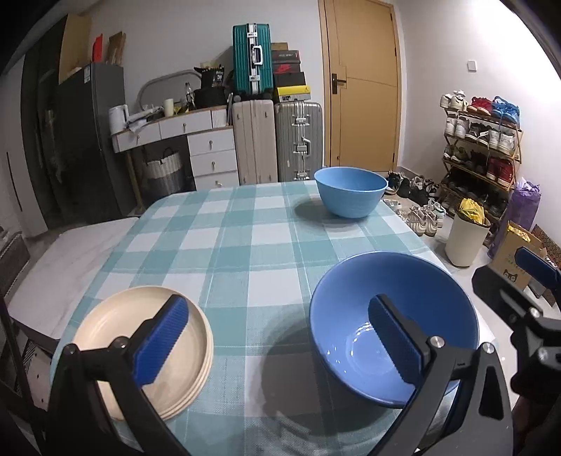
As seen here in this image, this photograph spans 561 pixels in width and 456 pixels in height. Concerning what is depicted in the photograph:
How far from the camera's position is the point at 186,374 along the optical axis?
0.597 ft

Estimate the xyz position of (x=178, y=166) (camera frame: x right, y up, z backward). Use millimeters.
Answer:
(-792, 529, -1514)

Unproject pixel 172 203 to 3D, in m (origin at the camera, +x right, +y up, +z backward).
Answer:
(-0.323, 0.090, -0.595)

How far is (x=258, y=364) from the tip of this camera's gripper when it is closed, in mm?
136

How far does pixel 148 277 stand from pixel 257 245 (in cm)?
21.2

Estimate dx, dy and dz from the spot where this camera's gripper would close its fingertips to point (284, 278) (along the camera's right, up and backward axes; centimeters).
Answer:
(0.9, -3.4, -19.2)

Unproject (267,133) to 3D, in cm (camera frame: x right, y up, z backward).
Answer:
(-7.8, 70.4, -140.3)

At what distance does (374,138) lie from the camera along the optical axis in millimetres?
2010

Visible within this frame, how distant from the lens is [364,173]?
0.49m

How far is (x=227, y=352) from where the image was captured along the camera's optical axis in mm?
219

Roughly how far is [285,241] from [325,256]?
0.08 meters

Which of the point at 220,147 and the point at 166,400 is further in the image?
the point at 220,147

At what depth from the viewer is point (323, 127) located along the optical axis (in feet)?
6.19

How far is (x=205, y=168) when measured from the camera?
1.48 metres

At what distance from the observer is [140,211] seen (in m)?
1.61

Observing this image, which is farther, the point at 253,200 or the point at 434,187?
the point at 434,187

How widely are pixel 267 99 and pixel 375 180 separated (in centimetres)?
121.9

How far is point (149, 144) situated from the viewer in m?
1.65

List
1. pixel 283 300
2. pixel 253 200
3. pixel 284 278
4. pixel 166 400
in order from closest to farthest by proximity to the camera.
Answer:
pixel 166 400
pixel 283 300
pixel 284 278
pixel 253 200

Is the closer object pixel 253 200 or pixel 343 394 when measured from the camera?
pixel 343 394

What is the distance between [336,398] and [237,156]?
5.037 ft

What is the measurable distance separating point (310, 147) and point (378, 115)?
3.633 ft

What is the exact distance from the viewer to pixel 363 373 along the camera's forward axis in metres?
0.17

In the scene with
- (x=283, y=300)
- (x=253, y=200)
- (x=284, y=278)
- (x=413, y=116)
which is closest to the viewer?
(x=283, y=300)

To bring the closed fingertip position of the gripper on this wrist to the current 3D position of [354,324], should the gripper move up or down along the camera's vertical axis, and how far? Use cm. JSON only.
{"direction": "down", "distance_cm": 6.7}

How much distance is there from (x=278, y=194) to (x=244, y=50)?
1280 mm

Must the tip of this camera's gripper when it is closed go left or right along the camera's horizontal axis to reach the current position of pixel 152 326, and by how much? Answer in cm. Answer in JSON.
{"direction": "left", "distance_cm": 5.5}
